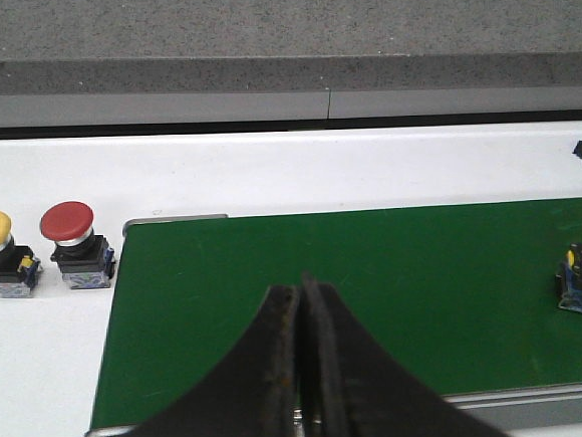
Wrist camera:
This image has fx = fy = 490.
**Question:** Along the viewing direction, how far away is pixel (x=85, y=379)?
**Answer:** I'd say 14.5 inches.

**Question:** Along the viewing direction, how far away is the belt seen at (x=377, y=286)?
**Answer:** I'd say 13.6 inches.

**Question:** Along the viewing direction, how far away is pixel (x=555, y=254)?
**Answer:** I'd say 14.4 inches.

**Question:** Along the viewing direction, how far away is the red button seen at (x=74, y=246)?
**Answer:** I'd say 14.9 inches.

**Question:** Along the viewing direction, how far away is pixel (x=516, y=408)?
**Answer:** I'd say 12.4 inches.

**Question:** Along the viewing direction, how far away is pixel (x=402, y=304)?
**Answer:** I'd say 13.3 inches.

